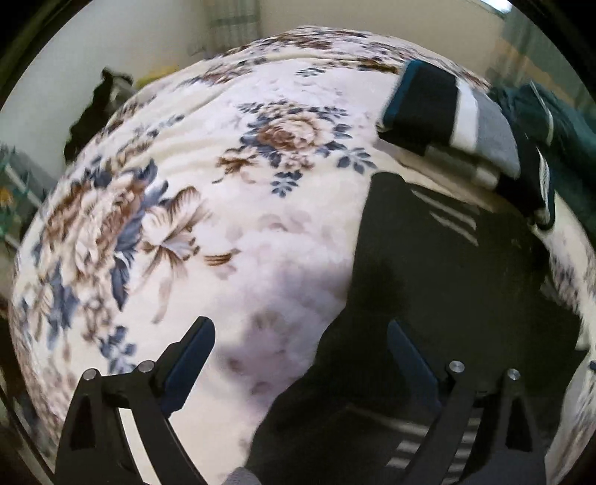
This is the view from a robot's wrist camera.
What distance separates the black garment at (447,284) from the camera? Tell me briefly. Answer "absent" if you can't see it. Somewhere near 19.8 cm.
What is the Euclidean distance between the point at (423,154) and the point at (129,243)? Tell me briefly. Just about 35.9 cm.
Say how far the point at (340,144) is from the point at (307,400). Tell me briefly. Estimated: 28.5 cm.
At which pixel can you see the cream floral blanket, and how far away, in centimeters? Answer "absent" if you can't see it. (209,239), 20.8 cm
